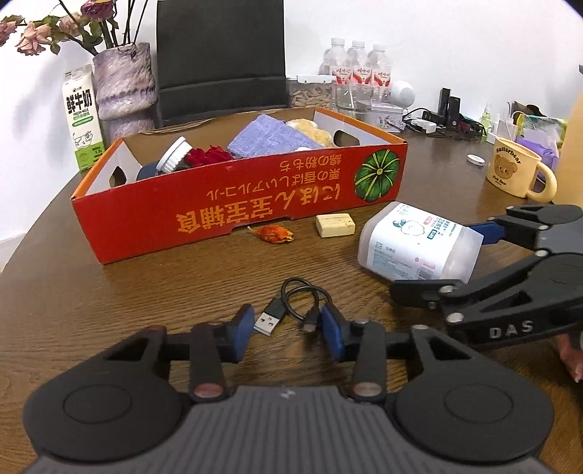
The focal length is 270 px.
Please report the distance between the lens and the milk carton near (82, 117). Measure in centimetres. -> 40.1
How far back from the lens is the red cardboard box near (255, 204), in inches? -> 9.2
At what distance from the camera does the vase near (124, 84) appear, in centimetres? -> 37.9
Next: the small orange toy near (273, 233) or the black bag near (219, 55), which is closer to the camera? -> small orange toy
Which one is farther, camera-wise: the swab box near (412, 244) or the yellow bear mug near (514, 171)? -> yellow bear mug
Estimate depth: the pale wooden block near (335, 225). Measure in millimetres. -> 237
